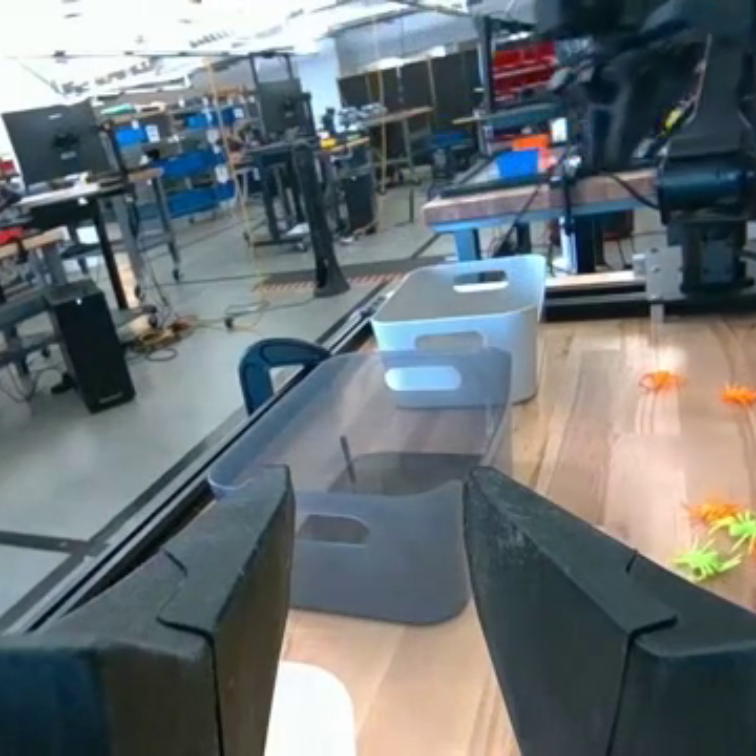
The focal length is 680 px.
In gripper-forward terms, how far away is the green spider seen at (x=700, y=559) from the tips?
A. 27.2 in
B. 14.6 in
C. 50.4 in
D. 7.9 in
D.
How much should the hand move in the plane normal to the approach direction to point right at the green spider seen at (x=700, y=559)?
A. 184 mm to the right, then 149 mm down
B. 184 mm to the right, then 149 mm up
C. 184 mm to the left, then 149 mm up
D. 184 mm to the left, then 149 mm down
A.
